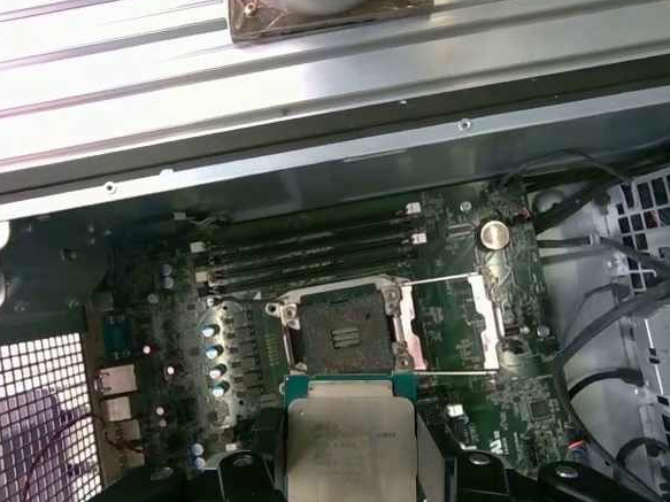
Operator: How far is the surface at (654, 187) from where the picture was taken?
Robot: 11.3in
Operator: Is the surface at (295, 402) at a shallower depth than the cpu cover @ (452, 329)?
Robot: yes
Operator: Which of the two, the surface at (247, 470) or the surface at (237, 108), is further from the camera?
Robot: the surface at (237, 108)
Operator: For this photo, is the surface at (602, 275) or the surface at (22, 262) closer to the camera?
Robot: the surface at (22, 262)
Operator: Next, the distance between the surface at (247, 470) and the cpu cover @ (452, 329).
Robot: 9.2in
